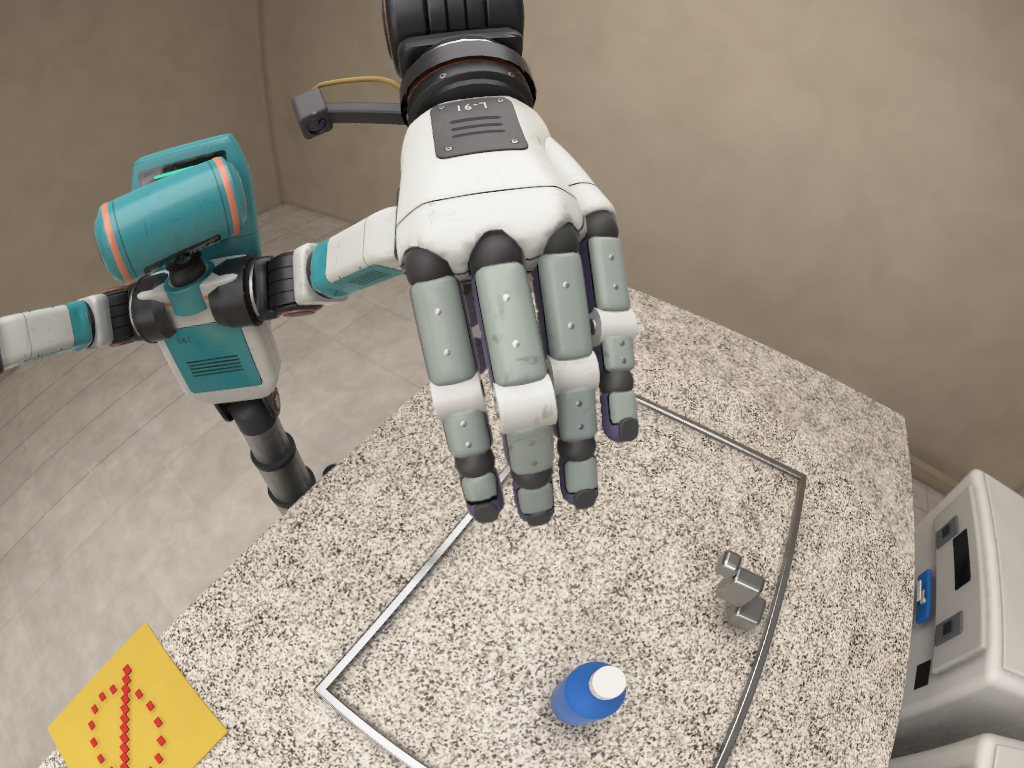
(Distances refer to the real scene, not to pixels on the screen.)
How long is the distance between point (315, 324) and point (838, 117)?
320.3cm

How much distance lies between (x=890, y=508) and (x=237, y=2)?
17.871 ft

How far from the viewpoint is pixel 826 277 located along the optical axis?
6.519 ft

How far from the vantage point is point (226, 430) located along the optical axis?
81.31 inches

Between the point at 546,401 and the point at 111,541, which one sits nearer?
the point at 546,401

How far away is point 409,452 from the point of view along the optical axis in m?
0.947

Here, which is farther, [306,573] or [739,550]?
[739,550]

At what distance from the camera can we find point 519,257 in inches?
5.29

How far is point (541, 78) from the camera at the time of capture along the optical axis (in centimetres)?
221.1

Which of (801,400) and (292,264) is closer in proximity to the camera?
(292,264)

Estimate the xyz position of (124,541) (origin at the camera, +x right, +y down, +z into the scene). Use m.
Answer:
(-1.846, 0.750, 1.514)

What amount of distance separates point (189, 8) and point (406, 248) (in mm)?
4698

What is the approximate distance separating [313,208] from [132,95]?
87.06 inches

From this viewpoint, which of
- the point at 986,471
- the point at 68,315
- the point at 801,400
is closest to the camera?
the point at 68,315

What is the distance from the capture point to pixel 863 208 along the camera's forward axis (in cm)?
166.5

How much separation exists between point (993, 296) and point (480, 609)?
9.161ft

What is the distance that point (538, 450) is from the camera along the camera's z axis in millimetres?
135

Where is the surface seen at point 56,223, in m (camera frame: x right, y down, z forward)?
(-3.720, -1.311, 2.192)

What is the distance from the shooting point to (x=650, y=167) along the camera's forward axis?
2223mm

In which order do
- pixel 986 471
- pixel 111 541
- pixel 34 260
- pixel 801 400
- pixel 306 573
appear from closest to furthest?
pixel 306 573 < pixel 801 400 < pixel 111 541 < pixel 986 471 < pixel 34 260

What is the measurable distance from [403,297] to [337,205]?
1.644 m

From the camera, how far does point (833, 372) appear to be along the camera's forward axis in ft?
7.352

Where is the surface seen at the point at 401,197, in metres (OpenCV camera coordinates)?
(-0.039, -0.066, 0.149)
